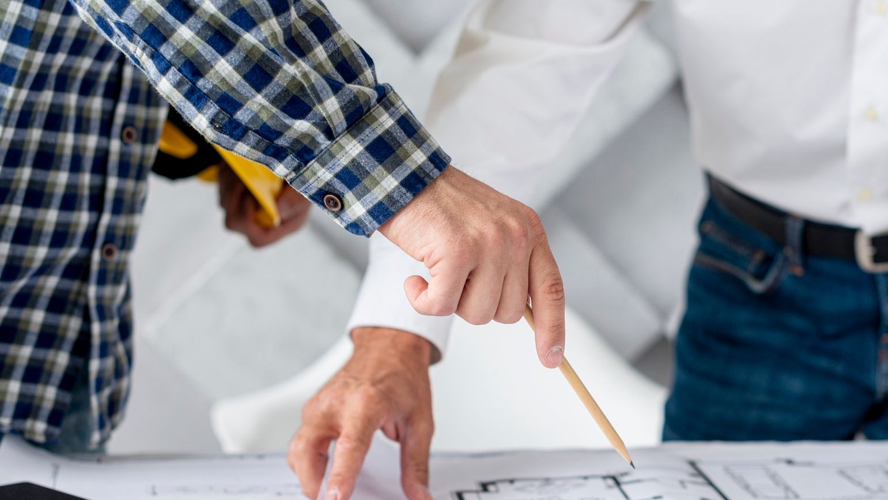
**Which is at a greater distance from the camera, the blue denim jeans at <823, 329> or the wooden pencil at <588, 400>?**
The blue denim jeans.

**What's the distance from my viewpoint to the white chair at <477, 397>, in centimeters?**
175.1 centimeters.

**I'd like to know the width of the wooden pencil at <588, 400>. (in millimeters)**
7 millimeters.

